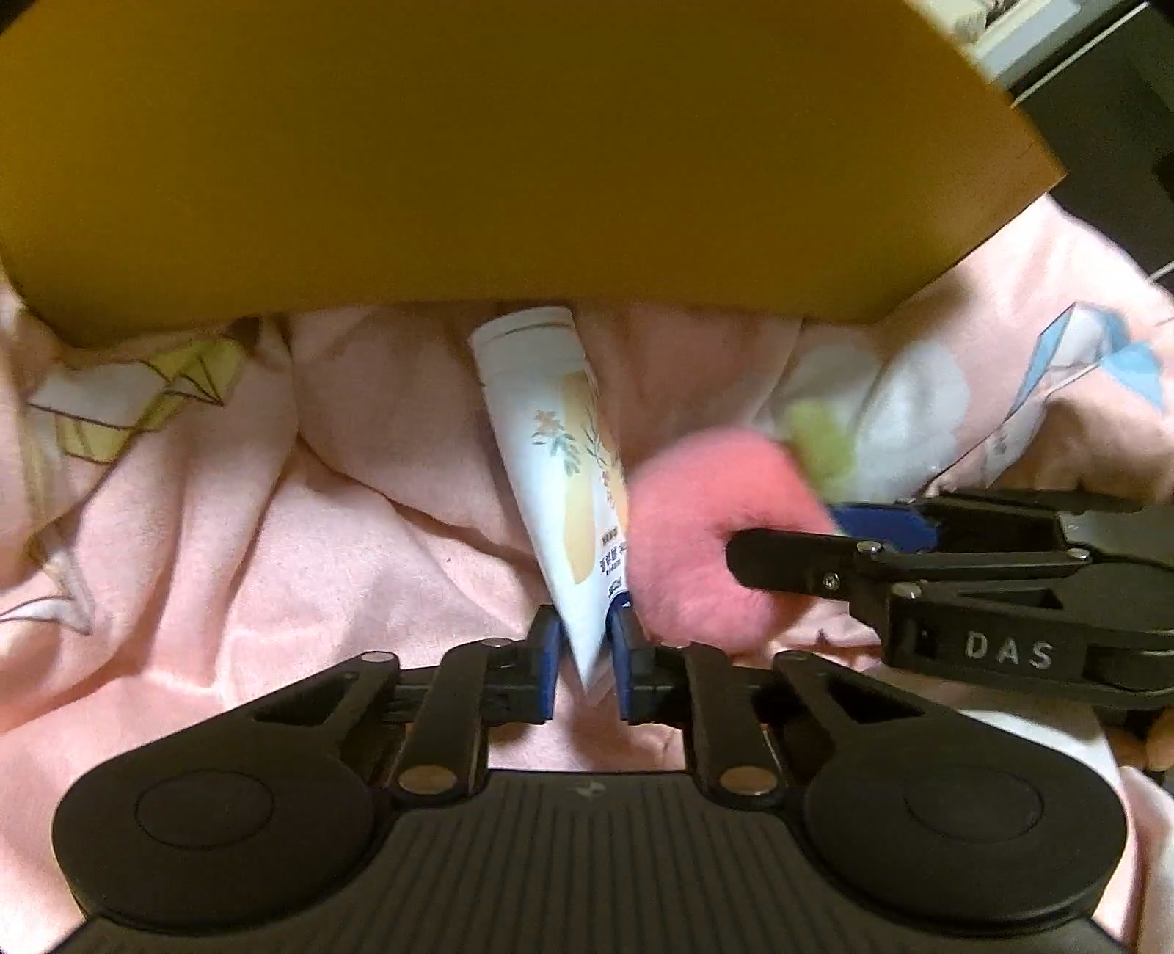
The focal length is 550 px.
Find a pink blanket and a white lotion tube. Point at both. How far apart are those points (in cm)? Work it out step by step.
Pink blanket: pixel (246, 508), depth ≈ 11.7 cm
White lotion tube: pixel (556, 445), depth ≈ 13.7 cm
Offset in the image plane ≈ 7.8 cm
Depth offset = 13.7 − 11.7 = 2.0 cm
Total distance = √(offset in the image plane² + depth offset²) = √(7.8² + 2.0²) = 8.1 cm
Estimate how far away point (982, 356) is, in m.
0.178
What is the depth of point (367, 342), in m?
0.131
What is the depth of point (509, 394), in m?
0.136
